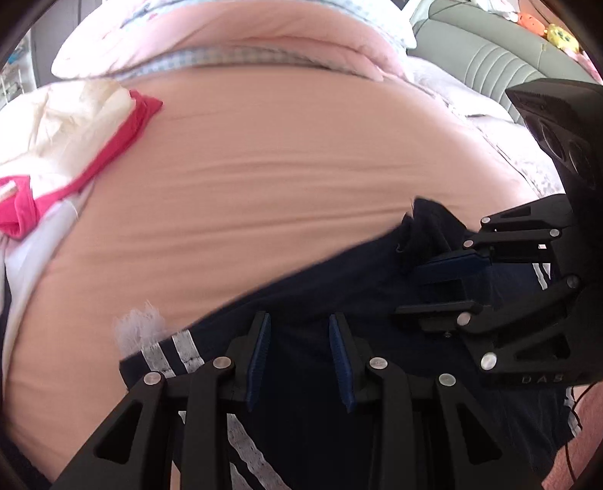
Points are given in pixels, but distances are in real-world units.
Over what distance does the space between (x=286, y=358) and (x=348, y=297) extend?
0.051 metres

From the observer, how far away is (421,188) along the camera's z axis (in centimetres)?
20.7

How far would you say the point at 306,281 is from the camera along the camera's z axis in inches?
5.18

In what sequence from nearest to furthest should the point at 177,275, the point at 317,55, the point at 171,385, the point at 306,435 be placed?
the point at 171,385
the point at 306,435
the point at 177,275
the point at 317,55

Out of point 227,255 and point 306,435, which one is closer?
point 306,435

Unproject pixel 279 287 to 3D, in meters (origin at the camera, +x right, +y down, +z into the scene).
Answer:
(-0.012, 0.023, 0.127)

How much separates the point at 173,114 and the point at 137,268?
0.751 ft

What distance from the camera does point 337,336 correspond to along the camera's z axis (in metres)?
0.093

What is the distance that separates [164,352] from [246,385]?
0.063 meters

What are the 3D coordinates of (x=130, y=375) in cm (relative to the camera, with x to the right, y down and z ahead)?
(-9.0, 6.6, 8.3)

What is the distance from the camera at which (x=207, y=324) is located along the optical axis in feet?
0.360

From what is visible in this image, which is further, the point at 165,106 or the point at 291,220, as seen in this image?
the point at 165,106

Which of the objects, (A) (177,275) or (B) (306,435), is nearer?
(B) (306,435)

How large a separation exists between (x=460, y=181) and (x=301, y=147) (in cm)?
19.8

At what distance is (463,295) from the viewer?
0.142m

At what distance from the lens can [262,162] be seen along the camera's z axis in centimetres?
19.1

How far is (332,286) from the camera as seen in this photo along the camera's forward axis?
13.4 centimetres

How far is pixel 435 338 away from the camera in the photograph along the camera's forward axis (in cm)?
12.9

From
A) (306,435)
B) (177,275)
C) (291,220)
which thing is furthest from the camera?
(291,220)

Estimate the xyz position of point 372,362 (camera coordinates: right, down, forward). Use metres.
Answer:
(0.024, 0.040, 0.071)

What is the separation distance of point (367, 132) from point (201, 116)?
20.2 cm

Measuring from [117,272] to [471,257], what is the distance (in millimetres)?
224

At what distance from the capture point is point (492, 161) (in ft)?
1.066
